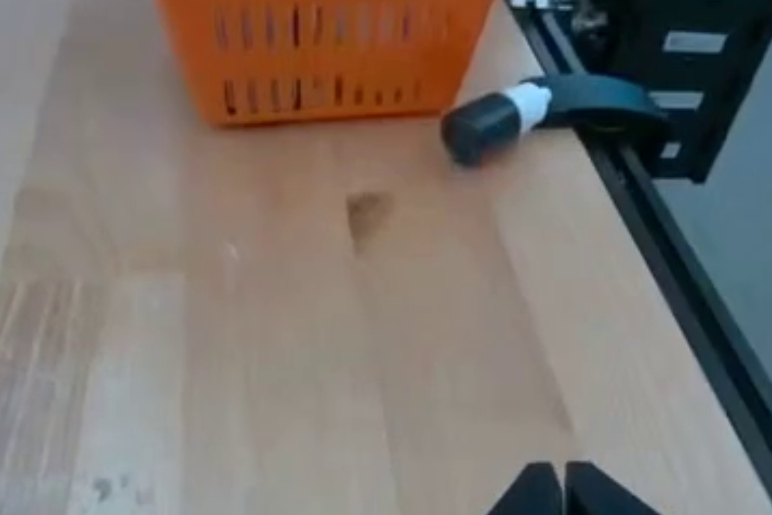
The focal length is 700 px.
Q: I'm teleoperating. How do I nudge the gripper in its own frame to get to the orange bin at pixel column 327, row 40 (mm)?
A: left: 62 mm, up: 77 mm, forward: 144 mm
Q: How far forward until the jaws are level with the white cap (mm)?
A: 179 mm
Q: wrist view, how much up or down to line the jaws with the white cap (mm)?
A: up: 57 mm
